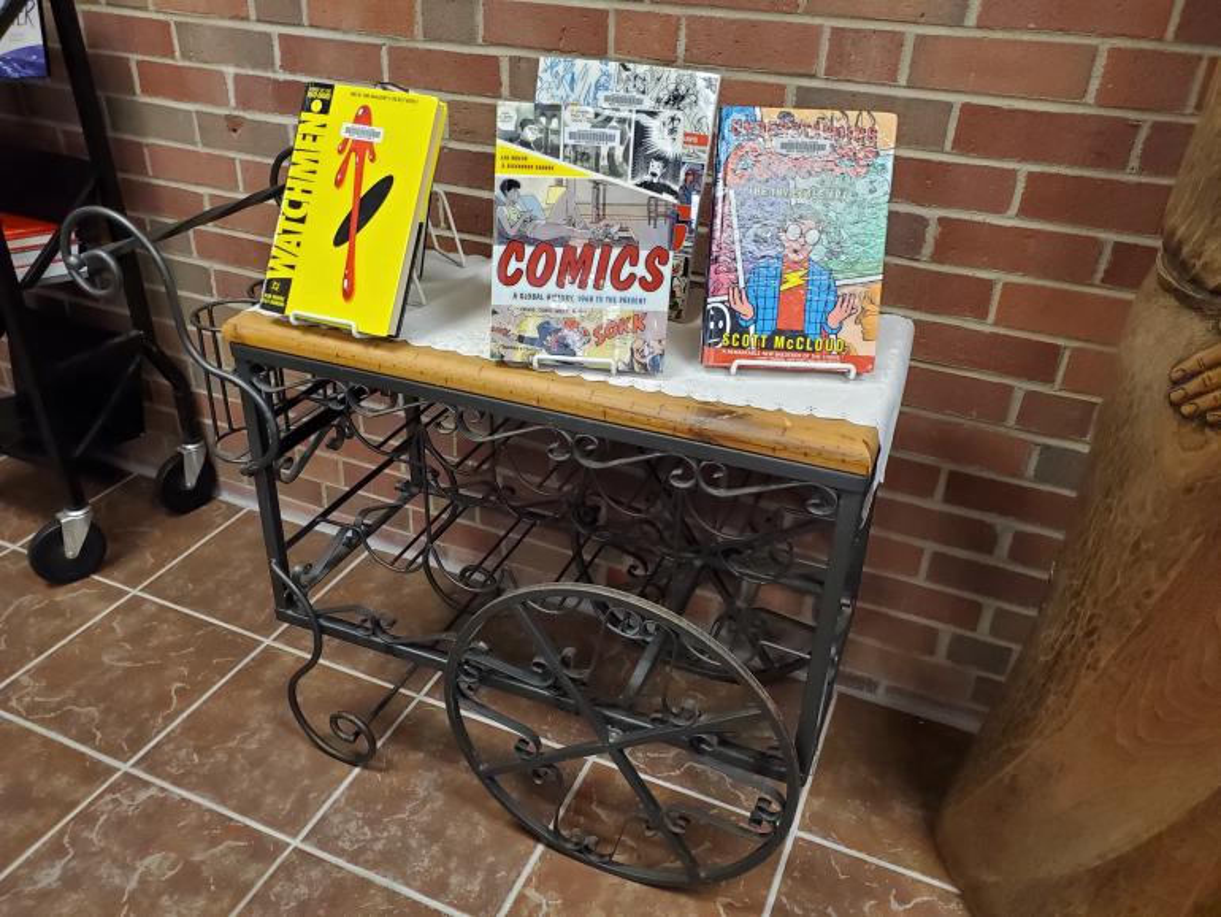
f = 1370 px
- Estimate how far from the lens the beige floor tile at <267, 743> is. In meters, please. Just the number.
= 1.69
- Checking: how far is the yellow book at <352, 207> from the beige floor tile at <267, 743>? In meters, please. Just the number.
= 0.70
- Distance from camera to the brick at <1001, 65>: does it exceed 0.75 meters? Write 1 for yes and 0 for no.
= 1
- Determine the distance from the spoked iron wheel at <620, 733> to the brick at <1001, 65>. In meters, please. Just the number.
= 0.80
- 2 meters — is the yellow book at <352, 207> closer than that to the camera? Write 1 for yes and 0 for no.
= 1
